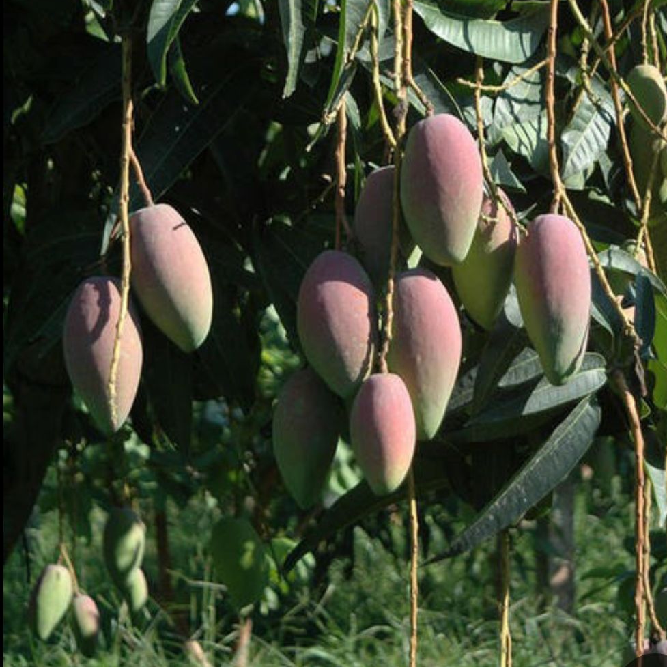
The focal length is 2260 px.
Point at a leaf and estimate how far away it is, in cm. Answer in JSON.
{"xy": [532, 478], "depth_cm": 168.9}
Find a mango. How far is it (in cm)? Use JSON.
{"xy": [425, 345], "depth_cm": 155.0}
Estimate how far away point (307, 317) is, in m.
1.57
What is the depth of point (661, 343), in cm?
176.7
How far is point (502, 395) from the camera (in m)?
1.81
